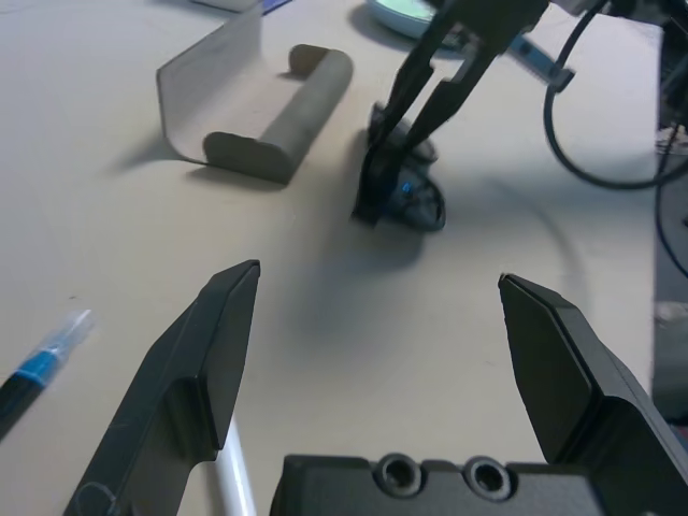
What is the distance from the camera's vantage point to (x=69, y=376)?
0.616 feet

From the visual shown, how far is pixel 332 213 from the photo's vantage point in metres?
0.29

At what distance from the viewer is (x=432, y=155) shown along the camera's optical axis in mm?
316

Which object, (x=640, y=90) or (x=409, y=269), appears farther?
(x=640, y=90)

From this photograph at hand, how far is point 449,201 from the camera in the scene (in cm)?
30.8

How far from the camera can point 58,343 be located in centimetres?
19.6

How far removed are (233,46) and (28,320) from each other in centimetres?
26.2

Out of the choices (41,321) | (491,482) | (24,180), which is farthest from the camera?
(24,180)

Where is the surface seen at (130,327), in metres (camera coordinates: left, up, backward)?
(0.105, -0.033, -0.207)

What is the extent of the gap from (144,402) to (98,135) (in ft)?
0.99

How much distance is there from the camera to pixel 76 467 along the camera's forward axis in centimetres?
16.3

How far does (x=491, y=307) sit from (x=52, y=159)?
0.30 metres

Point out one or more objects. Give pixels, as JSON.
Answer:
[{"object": "grey oblong glasses case", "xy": [253, 102]}]

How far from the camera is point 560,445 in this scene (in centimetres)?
8.9

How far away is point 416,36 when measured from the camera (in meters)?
0.47

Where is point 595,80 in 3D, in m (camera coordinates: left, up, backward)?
(-0.264, 0.189, -0.443)

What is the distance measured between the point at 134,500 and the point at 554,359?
8.5cm

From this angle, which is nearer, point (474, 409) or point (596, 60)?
point (474, 409)
